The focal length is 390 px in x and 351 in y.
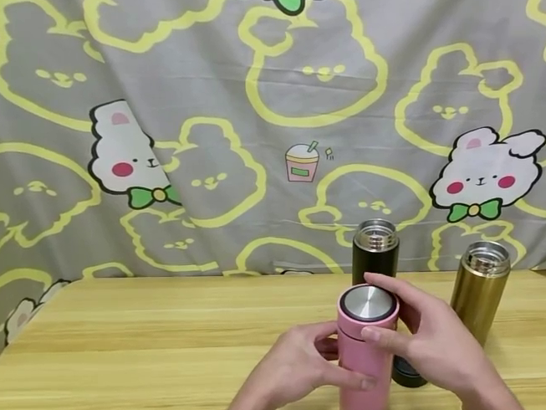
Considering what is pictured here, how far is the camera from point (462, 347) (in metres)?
0.286

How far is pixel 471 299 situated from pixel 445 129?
300 millimetres

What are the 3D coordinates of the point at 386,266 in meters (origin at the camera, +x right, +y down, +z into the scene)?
(0.153, 0.093, 0.511)

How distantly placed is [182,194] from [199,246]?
0.134 metres

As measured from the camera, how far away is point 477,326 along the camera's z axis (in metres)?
0.487

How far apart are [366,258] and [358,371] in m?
0.172

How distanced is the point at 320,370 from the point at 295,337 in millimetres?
52

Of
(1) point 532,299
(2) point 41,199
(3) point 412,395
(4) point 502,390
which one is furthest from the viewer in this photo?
(2) point 41,199

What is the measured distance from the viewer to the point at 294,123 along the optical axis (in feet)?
2.047

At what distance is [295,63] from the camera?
1.895 ft

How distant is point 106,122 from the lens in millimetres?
654

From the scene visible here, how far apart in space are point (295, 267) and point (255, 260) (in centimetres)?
7.7

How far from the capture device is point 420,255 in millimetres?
704

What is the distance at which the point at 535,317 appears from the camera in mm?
565

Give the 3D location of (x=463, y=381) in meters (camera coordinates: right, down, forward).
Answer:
(0.149, 0.157, 0.276)

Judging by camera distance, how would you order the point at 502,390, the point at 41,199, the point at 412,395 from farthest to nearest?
the point at 41,199 > the point at 412,395 > the point at 502,390

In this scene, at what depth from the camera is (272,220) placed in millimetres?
720

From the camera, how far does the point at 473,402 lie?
275mm

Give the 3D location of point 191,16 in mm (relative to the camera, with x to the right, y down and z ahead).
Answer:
(-99, -271, 570)

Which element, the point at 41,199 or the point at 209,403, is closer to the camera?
the point at 209,403

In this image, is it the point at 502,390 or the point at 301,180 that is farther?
the point at 301,180

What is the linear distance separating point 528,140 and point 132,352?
28.28 inches

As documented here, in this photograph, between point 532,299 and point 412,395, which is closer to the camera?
point 412,395
